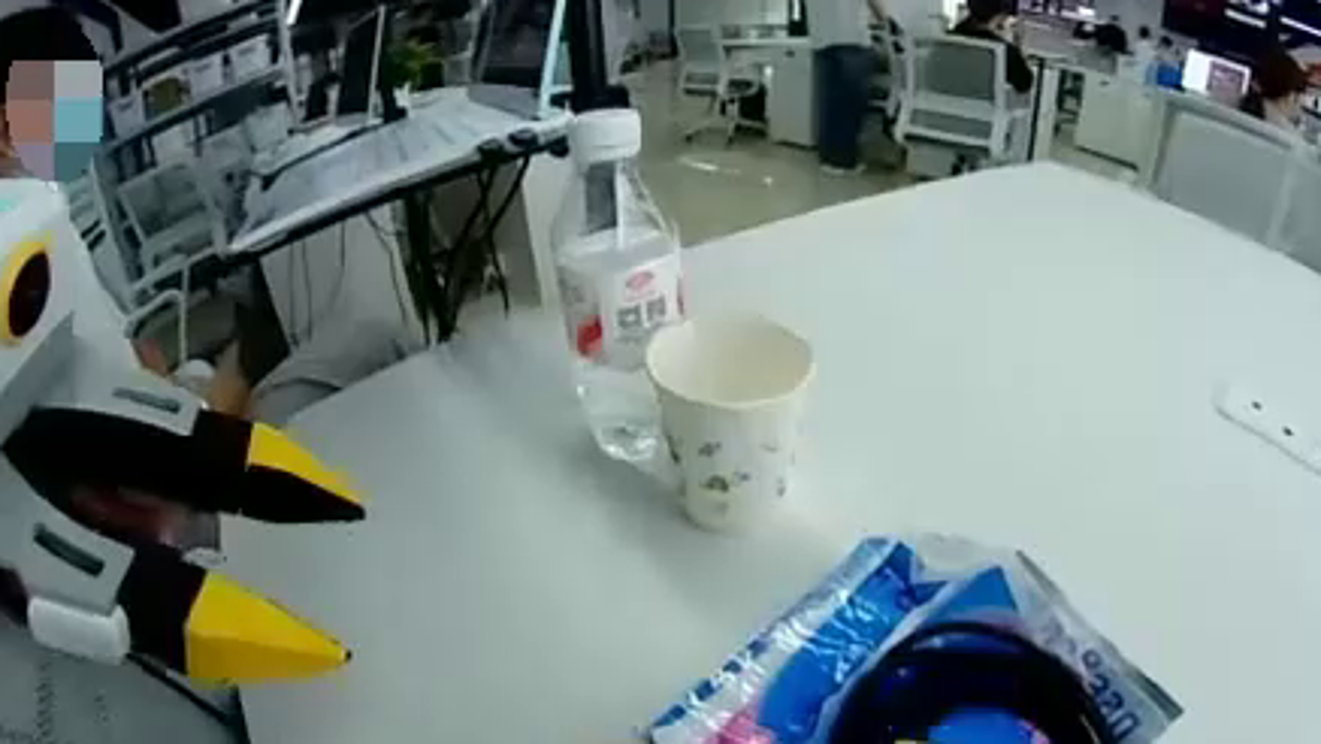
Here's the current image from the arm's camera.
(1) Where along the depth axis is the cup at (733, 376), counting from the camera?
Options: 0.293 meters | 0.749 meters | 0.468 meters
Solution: 0.293 meters
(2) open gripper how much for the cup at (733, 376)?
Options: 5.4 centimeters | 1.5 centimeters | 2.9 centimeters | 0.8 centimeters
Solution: 5.4 centimeters
